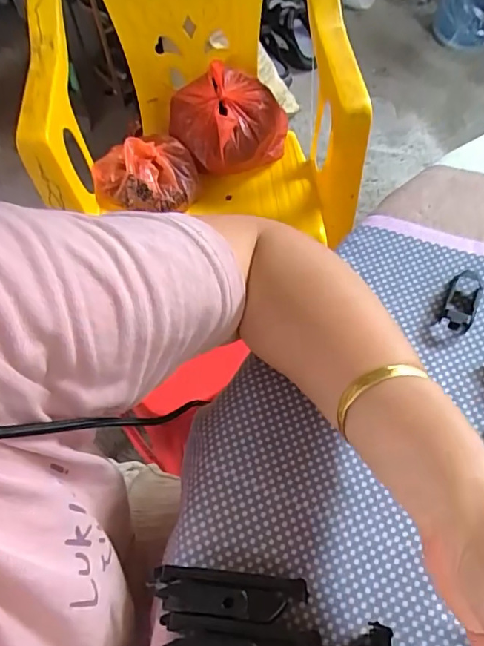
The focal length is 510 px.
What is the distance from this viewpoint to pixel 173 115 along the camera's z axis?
43.60 inches

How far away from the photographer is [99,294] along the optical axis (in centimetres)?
24.3

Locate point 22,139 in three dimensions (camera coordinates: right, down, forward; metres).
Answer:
(-0.356, -0.295, 0.878)

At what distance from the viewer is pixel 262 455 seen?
1.009 ft

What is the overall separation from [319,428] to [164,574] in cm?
12.4

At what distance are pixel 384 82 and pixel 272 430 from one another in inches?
82.67

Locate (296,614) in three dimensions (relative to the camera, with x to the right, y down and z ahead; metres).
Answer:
(0.029, 0.156, 0.258)

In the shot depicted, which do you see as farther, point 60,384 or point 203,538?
point 203,538

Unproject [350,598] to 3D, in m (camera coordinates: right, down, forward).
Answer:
(0.058, 0.149, 0.259)

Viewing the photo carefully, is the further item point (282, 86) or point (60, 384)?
point (282, 86)

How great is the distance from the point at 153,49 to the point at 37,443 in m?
1.13

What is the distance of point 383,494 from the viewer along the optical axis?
0.937ft

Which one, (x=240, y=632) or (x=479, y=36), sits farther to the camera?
(x=479, y=36)

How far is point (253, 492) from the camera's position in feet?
0.97

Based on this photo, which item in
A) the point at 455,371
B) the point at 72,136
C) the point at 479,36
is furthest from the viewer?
the point at 479,36

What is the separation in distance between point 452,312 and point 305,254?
11.7 cm

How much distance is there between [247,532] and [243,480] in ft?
0.10

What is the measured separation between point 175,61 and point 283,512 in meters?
1.11

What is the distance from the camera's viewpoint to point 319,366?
28.2 centimetres

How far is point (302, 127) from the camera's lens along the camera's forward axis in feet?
5.94

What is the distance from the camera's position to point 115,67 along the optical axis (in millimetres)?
1938

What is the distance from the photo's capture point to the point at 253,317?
12.13 inches

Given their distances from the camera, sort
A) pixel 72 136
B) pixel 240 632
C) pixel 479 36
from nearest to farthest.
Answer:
pixel 240 632, pixel 72 136, pixel 479 36
